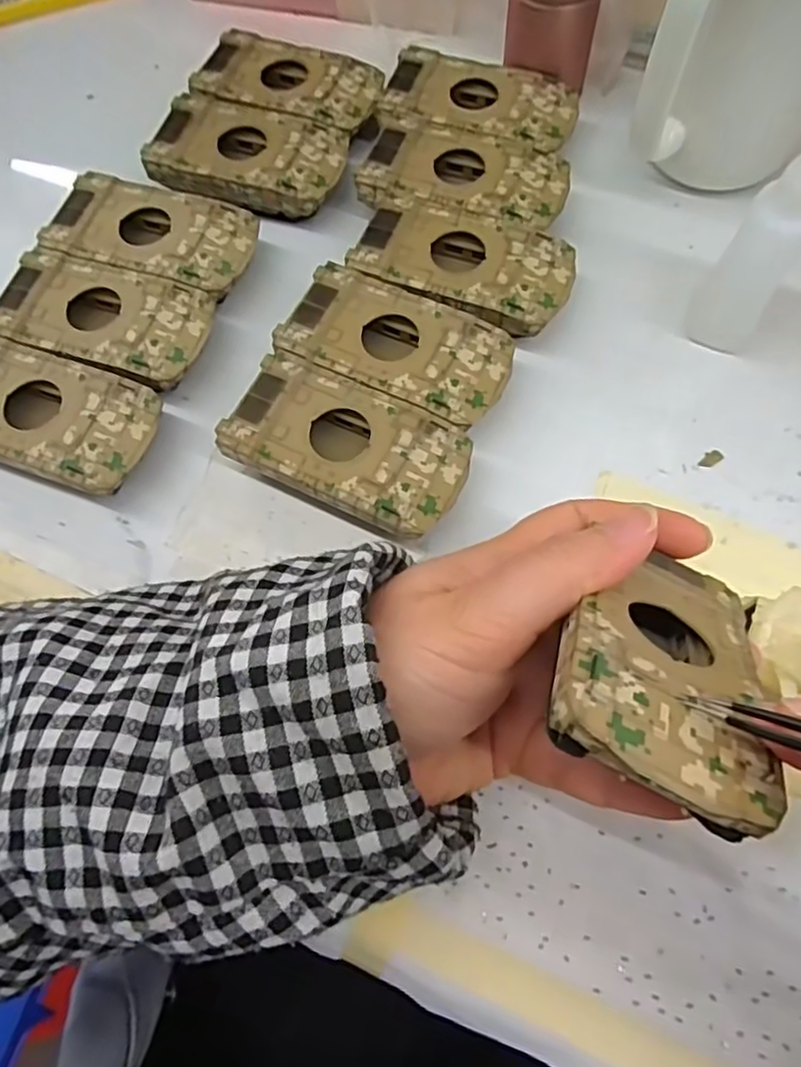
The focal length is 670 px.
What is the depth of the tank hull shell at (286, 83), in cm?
36.1
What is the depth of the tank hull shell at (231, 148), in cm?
33.9
